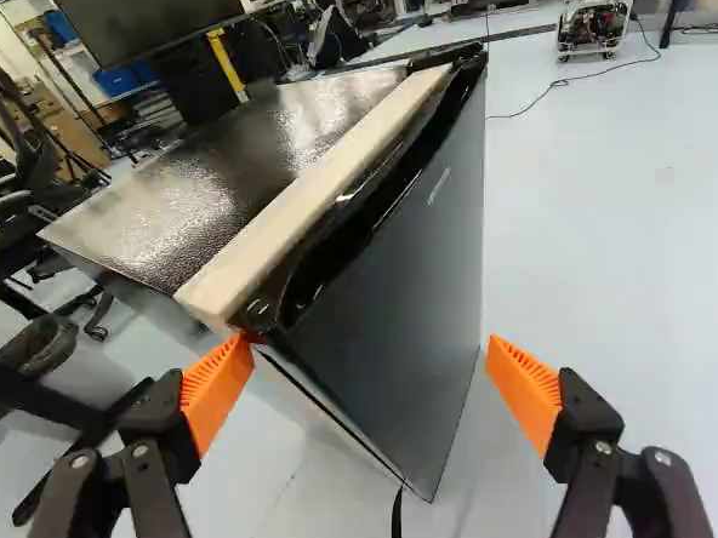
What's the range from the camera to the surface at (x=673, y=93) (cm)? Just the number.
165
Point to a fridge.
(x=394, y=302)
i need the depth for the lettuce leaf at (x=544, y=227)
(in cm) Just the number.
Not visible
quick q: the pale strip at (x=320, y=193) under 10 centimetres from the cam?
No
